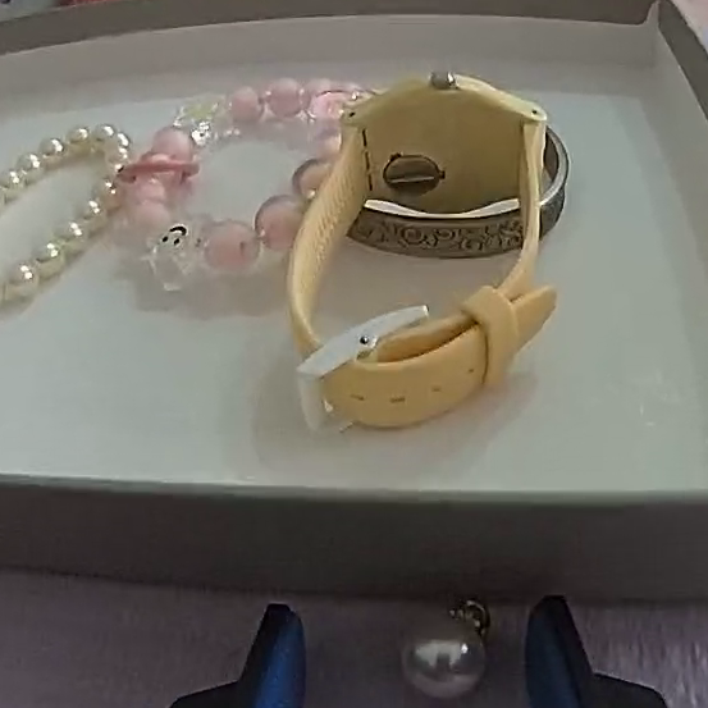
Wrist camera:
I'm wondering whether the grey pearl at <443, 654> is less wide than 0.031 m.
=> Yes.
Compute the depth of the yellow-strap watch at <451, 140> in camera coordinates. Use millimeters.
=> About 172 mm.
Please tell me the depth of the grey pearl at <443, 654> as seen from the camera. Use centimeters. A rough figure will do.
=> About 12 cm.
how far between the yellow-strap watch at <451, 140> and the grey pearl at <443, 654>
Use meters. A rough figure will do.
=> About 0.11 m.
